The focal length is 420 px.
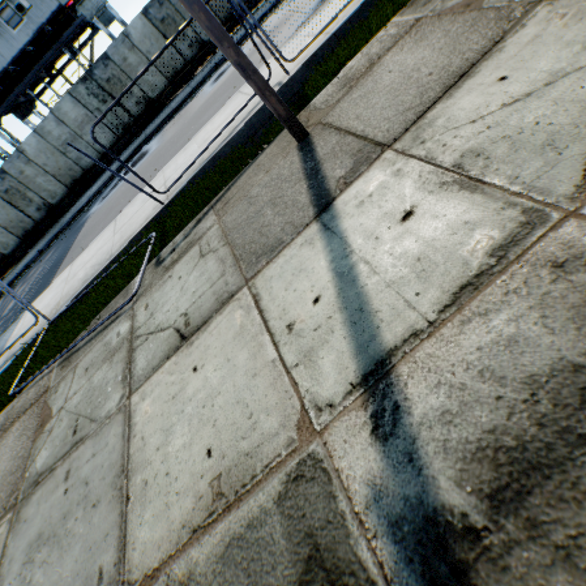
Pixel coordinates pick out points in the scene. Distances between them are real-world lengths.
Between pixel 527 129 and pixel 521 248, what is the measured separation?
1148mm

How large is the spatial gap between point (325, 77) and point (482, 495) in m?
6.95

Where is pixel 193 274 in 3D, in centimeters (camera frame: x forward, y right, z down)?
(558, -136, -27)

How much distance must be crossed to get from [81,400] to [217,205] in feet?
11.2

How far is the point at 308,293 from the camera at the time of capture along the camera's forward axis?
374 cm

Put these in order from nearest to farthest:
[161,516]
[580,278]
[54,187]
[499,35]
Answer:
[580,278] → [161,516] → [499,35] → [54,187]

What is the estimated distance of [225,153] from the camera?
8548 mm

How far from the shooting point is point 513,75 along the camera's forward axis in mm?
3633

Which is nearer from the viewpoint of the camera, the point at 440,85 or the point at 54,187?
the point at 440,85

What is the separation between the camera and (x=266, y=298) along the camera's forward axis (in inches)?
162

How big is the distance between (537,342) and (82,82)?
21.6 m

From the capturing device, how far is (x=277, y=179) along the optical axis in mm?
5626

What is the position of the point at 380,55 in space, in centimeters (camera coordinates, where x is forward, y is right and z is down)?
(581, 124, -343)

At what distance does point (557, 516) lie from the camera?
185 cm

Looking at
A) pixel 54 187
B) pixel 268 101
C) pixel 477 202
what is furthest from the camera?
pixel 54 187

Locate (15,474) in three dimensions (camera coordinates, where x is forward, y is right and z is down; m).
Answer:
(5.58, -3.72, 2.39)

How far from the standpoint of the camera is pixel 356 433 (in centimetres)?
264

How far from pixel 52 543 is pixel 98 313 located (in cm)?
409

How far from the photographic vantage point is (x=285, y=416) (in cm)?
309

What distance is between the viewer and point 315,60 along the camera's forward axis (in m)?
8.20

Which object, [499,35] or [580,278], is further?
[499,35]

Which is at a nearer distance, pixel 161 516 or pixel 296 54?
pixel 161 516

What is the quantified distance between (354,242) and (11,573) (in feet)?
15.4
